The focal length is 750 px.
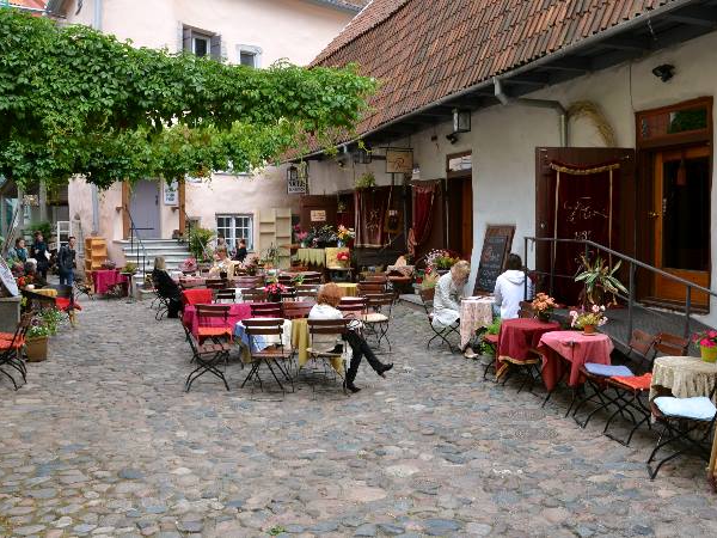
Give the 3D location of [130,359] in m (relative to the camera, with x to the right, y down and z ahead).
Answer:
(-3.19, 1.27, 10.70)

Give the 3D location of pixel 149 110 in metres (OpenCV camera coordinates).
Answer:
(-2.37, -1.80, 8.68)

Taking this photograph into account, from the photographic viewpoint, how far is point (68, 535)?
4692mm

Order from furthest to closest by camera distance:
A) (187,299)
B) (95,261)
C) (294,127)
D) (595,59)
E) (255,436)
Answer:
(95,261)
(294,127)
(187,299)
(595,59)
(255,436)

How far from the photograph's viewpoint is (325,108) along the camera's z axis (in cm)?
984

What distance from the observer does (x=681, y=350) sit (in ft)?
21.6

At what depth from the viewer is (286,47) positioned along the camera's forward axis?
2640 centimetres

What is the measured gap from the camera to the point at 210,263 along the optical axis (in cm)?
2179

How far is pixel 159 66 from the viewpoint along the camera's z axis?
8443 mm

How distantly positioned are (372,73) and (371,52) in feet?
3.72

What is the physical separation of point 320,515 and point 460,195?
35.2 feet

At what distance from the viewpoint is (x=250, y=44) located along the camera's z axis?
25.5 m

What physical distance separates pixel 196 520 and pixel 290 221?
20.0 meters

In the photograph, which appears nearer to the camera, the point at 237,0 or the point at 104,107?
the point at 104,107

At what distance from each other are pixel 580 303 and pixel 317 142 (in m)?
12.0

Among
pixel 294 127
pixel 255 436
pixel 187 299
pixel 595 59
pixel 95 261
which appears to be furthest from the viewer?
pixel 95 261

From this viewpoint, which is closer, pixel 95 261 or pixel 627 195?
pixel 627 195

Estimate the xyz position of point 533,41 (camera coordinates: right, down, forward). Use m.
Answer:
(2.36, -3.07, 10.04)

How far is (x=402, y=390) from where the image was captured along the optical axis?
8.46 metres

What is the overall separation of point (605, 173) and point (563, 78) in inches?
74.9

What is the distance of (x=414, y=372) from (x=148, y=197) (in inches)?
657

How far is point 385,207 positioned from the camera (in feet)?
58.3

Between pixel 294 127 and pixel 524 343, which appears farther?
pixel 294 127
